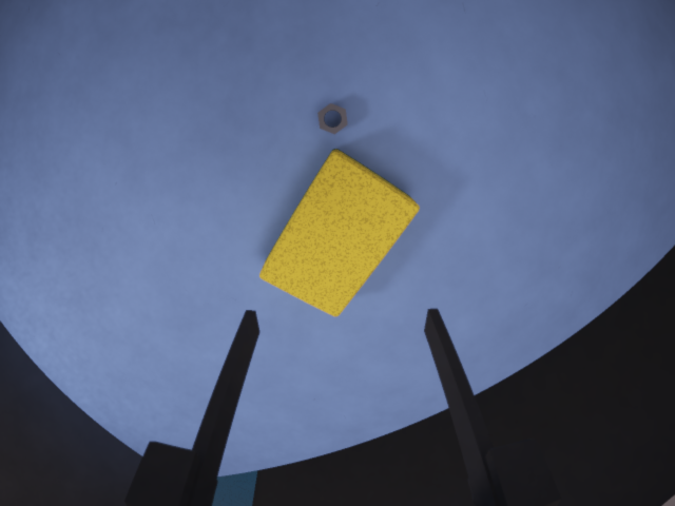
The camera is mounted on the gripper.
relative position of the surface at (450, 193) wrt fingertips in gripper coords
Answer: About 87 mm to the right, 23 mm up and 126 mm forward.
From the jaws, how far left or right is the sponge at (338, 234)?
Answer: Something like 2 mm to the left.
Horizontal alignment with the surface at (440, 11) requires moving which way, left or right?
Answer: That's right.
The surface at (5, 196), left of the hand or right of it?
Answer: left
Vertical misalignment, gripper frame, to the nut at (327, 110): how much and which way?
Answer: Jog 83 mm up.
In the wrist-mounted camera's picture, how far above or below the tool's aim does the surface at (440, 11) appear?
Answer: Estimate: 167 mm up.
Sideways, where's the nut at (327, 110) compared to the fingertips?
Answer: 9 mm to the left to line up with the nut at (327, 110).
